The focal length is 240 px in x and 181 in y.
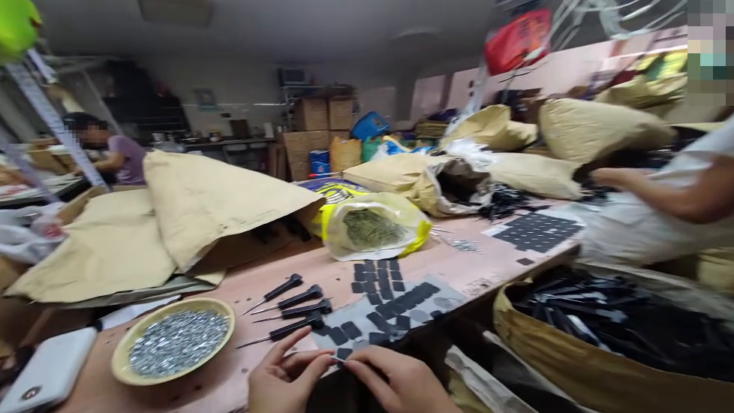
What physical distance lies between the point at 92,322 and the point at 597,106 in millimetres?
2026

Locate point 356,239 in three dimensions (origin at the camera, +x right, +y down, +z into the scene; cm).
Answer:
(-3.6, 14.0, 75.1)

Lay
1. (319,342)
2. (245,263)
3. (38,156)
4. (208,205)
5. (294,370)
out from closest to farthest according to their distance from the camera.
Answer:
(294,370) → (319,342) → (245,263) → (208,205) → (38,156)

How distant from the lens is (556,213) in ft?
3.340

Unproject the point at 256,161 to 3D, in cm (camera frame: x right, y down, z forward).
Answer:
(-187.2, -100.9, 380.2)

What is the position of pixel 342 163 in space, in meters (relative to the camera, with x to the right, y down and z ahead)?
(-0.283, -0.627, 2.639)

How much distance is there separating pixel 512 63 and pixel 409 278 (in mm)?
1720

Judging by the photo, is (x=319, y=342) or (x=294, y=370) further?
(x=319, y=342)

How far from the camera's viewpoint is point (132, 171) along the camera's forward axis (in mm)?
1452

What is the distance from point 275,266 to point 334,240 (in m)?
0.184

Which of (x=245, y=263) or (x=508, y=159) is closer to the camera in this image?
(x=245, y=263)

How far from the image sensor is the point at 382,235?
2.463ft

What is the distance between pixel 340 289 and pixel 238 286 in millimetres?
240

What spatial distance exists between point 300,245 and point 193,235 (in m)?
0.315

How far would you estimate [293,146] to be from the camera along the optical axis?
105.62 inches

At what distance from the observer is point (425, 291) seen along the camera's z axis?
53.5 centimetres

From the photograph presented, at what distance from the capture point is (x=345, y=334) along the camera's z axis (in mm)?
401

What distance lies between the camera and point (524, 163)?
129.6 centimetres

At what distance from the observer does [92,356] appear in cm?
29.5

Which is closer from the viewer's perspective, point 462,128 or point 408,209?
point 408,209

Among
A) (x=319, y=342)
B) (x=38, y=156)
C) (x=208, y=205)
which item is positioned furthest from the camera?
(x=38, y=156)

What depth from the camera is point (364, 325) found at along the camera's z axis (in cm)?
42.4

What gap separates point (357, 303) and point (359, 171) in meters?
0.769
